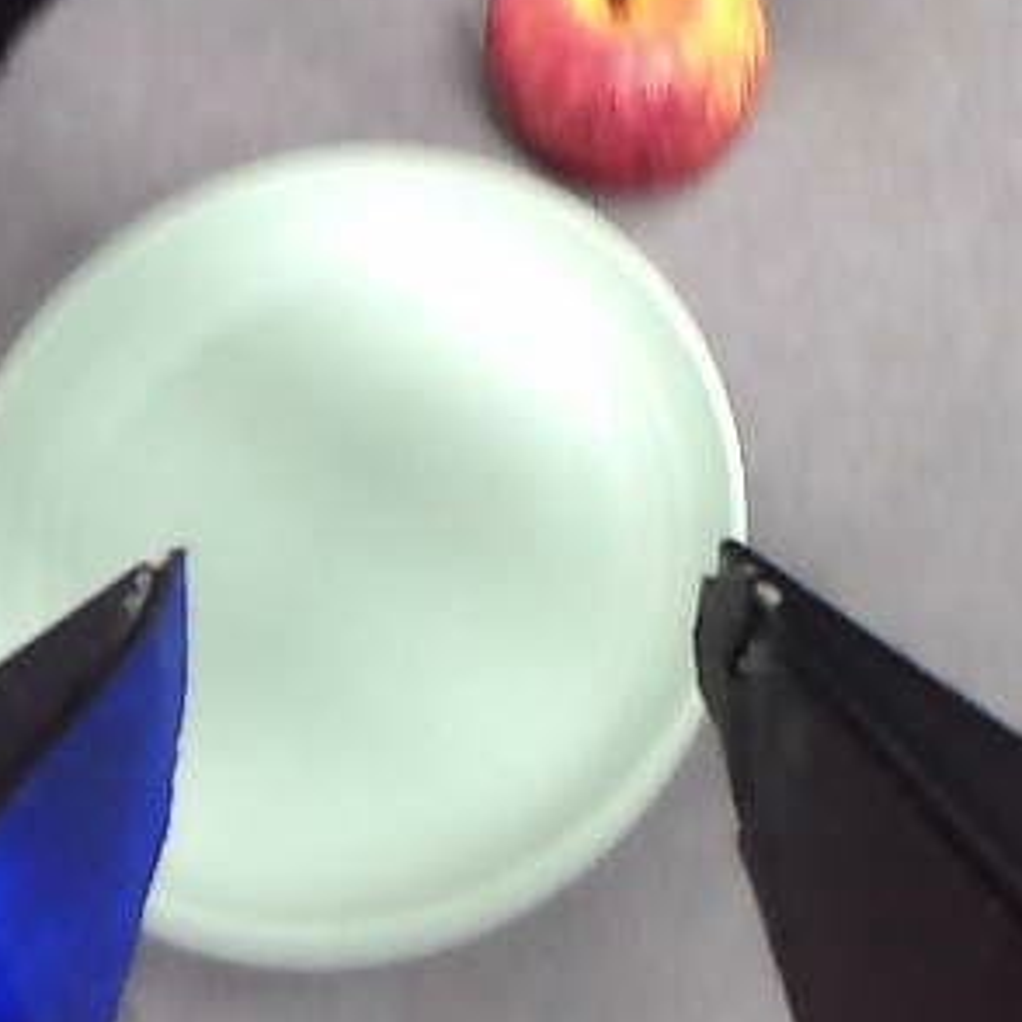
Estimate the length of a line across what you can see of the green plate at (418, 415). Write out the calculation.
Physical size ≈ 19.9 cm
Opposite edges: (120, 240), (600, 849)
Size in the image = √((600 - 120)² + (849 - 240)²) = 775 px
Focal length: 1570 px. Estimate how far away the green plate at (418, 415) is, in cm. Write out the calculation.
Depth = focal length · physical size / size in the image = 1570 · 19.9 / 775 = 40.3 cm
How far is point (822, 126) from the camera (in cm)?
42.9
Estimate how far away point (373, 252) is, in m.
0.427
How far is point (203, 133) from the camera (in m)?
0.469
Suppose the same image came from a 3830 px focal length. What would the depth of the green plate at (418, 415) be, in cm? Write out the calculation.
Depth = focal length · physical size / size in the image = 3830 · 19.9 / 775 = 98.3 cm
